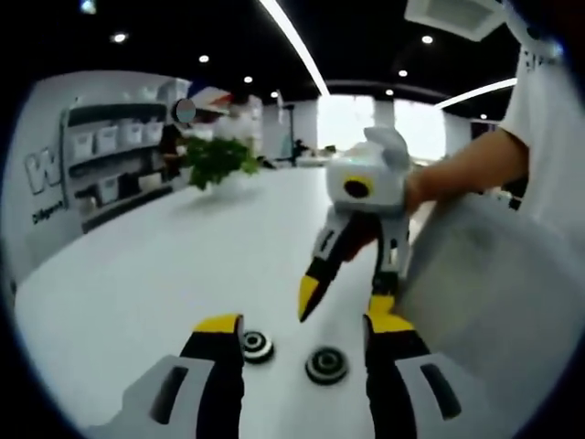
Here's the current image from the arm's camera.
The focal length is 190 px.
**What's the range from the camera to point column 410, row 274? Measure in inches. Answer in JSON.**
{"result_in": 10.5}

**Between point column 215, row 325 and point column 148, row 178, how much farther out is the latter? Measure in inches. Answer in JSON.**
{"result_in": 68.4}

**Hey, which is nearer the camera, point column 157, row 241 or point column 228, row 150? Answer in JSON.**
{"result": "point column 157, row 241"}

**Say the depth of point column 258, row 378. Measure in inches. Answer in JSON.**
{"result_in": 6.1}

